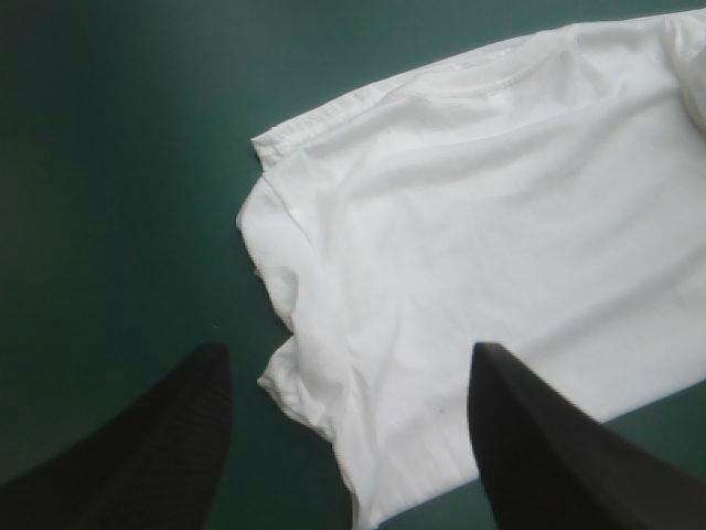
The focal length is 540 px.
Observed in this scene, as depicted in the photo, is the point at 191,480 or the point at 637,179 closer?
the point at 191,480

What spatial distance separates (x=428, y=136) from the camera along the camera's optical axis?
431 millimetres

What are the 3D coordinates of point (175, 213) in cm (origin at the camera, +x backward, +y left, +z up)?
(-40.5, 12.8, 1.8)

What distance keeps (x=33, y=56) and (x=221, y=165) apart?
17.6cm

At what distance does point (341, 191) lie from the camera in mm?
410

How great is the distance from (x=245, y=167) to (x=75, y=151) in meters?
0.13

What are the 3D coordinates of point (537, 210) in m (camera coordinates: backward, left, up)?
(-0.416, -0.144, 0.021)

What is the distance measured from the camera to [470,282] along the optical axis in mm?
397

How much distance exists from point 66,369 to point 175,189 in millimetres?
144

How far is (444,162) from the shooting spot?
42.0 cm

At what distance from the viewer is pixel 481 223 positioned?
410 mm

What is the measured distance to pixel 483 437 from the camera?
10.8cm

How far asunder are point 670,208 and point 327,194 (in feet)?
0.86

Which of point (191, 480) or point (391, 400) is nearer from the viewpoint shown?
point (191, 480)

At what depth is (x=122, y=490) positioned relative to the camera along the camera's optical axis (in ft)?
0.22

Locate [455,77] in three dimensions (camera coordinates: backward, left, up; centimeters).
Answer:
(-44.0, -8.6, 12.9)

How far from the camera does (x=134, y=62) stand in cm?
43.9

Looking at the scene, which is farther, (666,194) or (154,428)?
(666,194)

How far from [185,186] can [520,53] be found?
289mm

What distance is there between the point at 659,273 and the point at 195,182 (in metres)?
0.35

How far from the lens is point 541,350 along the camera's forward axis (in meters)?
0.39
